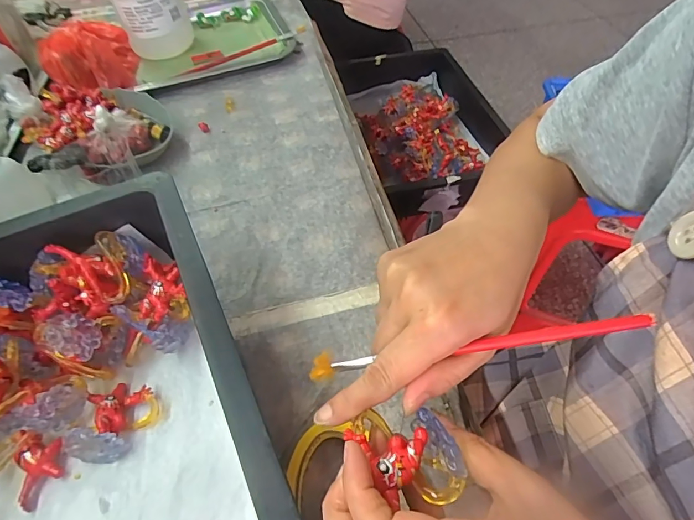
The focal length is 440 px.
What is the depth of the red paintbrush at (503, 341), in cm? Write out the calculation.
Opposite edges: (311, 370), (652, 315)
True size across the line of sight ~ 16.8 cm
Size in pixels = sqrt((652 - 311)**2 + (370 - 315)**2) = 345 px
Distance = focal length * true size / size in pixels = 440 * 16.8 / 345 = 21.4 cm
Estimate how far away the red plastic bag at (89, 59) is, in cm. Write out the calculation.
Opposite edges: (38, 57), (140, 58)
True size across the line of sight ~ 12.9 cm
Size in pixels = sqrt((140 - 38)**2 + (58 - 57)**2) = 102 px
Distance = focal length * true size / size in pixels = 440 * 12.9 / 102 = 55.6 cm
